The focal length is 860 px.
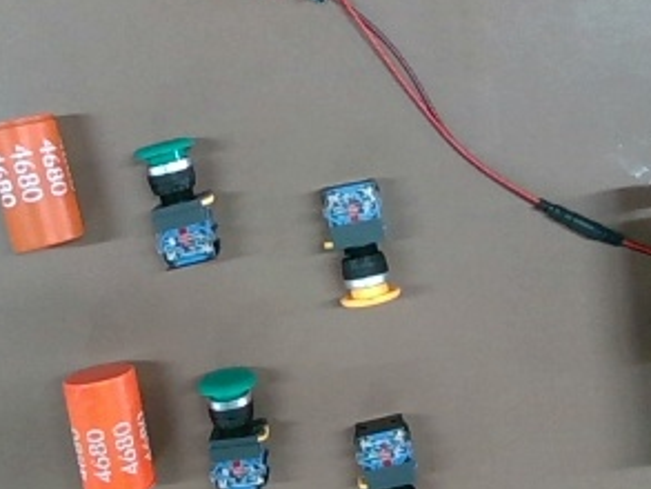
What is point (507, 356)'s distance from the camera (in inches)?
22.60

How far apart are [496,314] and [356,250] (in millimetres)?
106

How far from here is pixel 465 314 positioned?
57.0 centimetres

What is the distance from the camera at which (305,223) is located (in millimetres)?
563

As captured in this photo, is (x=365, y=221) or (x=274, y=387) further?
(x=274, y=387)

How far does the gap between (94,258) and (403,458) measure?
0.787 ft

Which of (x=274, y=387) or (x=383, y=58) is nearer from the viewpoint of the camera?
(x=383, y=58)

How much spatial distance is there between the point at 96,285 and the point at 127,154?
90 millimetres

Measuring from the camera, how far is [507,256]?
0.564 metres

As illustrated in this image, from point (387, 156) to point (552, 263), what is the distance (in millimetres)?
128

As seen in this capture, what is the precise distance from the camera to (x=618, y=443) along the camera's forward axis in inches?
22.90

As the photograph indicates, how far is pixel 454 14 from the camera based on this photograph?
540mm

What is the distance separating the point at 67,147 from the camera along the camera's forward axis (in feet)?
1.827

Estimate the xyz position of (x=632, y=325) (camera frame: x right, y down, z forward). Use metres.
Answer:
(0.202, 0.053, 0.569)

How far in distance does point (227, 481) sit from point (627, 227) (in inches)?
12.07

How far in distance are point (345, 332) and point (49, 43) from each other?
0.267 meters

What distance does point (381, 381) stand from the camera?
1.898 ft

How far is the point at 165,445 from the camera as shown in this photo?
0.587 metres

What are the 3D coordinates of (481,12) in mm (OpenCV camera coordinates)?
(98, -146, 539)

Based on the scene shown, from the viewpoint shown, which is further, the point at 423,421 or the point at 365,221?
the point at 423,421

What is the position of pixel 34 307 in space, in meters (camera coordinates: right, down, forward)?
(-0.194, 0.042, 0.573)
